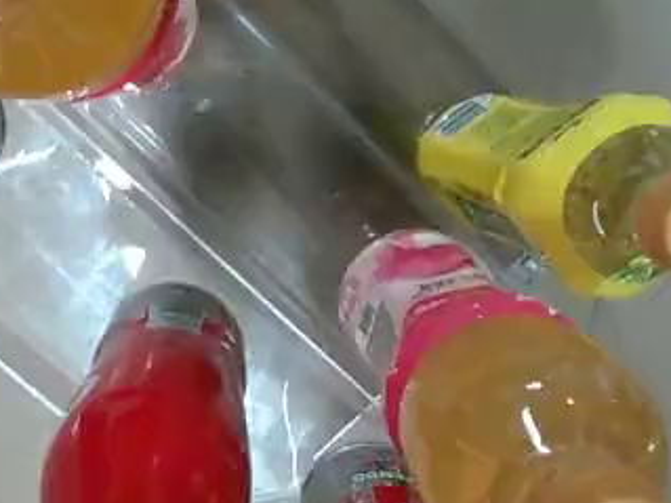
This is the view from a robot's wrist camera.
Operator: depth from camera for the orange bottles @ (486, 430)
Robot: Approximately 208 mm
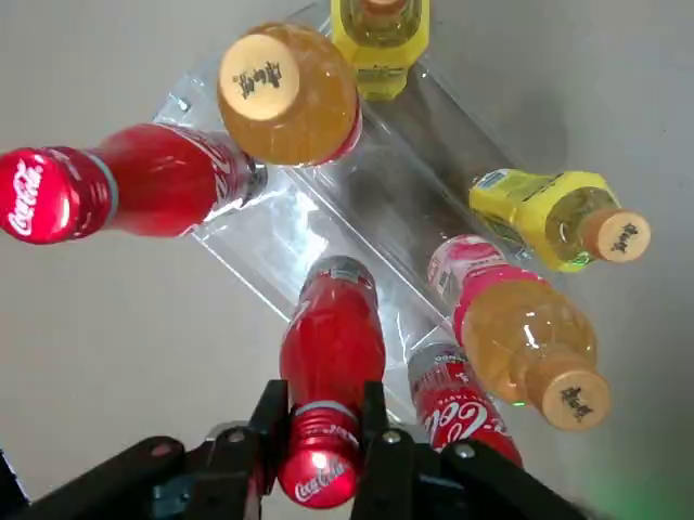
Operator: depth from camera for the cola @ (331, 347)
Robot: Approximately 182 mm
